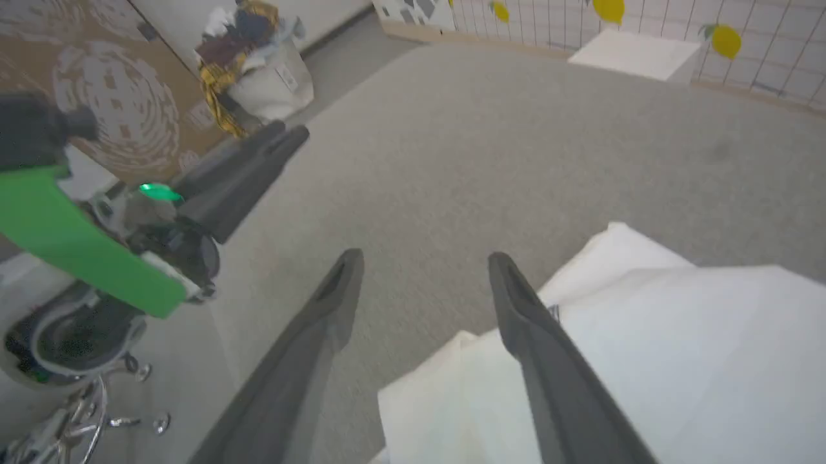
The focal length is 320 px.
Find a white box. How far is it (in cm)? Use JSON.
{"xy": [658, 58], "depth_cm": 63.7}
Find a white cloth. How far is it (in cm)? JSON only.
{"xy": [698, 339], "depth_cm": 16.1}
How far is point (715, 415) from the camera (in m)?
0.141
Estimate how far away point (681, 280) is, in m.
0.179
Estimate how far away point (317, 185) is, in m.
0.367
